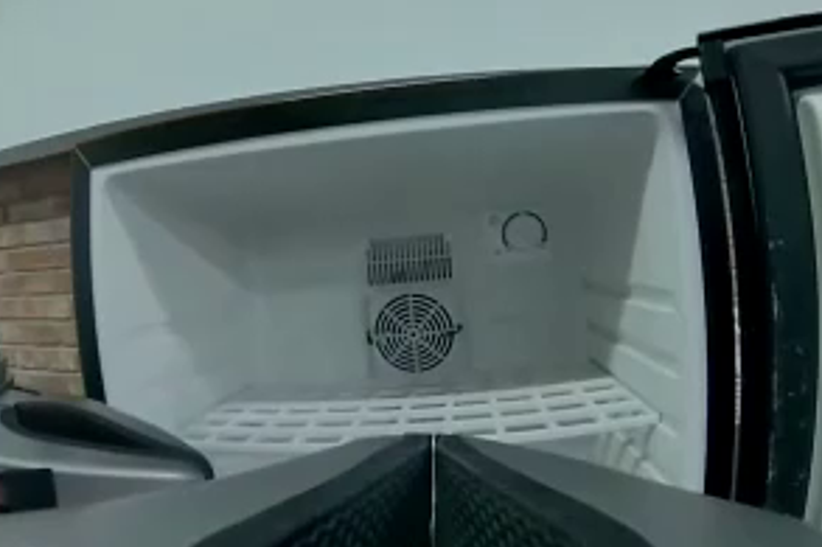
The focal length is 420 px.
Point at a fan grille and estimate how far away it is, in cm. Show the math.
Position in the image: (411, 335)
Opposite edges: (371, 333), (455, 333)
Apparent size = 455 − 371 = 84 px
True size ≈ 8.8 cm
Depth = focal length × true size ÷ apparent size = 420 × 8.8 ÷ 84 = 44.0 cm
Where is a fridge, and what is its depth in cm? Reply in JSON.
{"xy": [287, 290], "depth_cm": 44.3}
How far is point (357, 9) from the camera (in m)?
0.67
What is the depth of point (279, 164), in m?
0.26
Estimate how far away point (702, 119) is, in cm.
22.7
